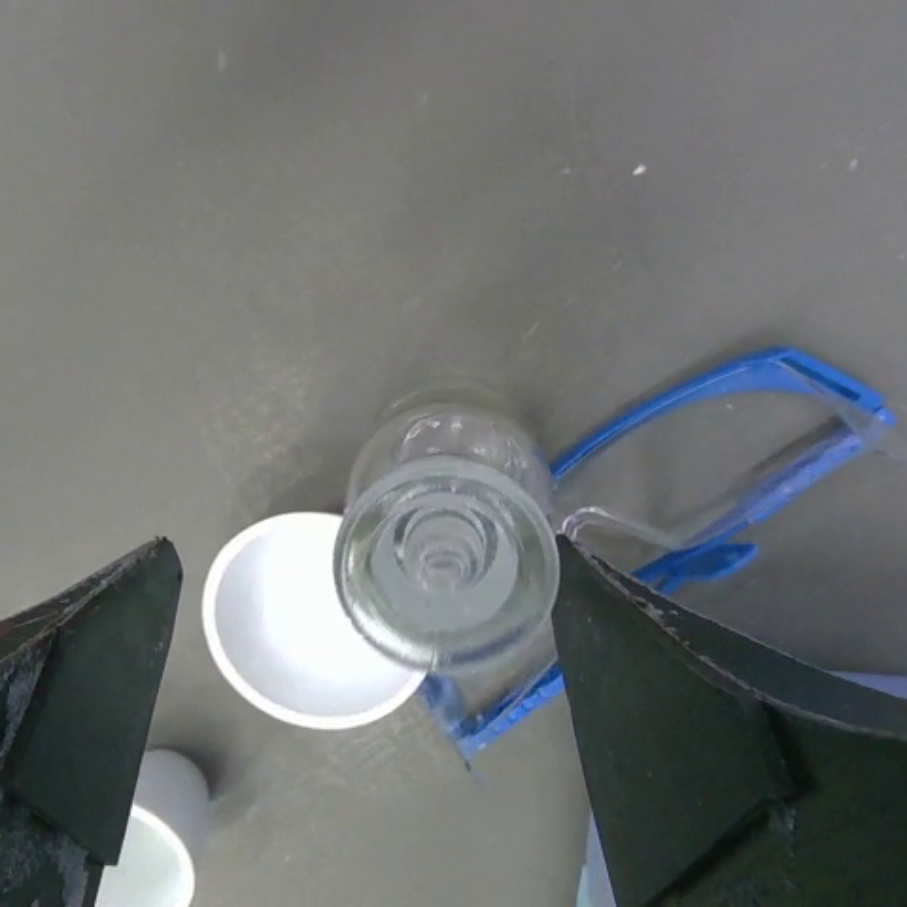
1. Which vertical rule-of-thirds line is the white round dish at <278, 633> farther from: right or left?
right
2. If the image were flipped top to bottom before planning, on which side, left or right, would the white round dish at <278, 633> appear?
left
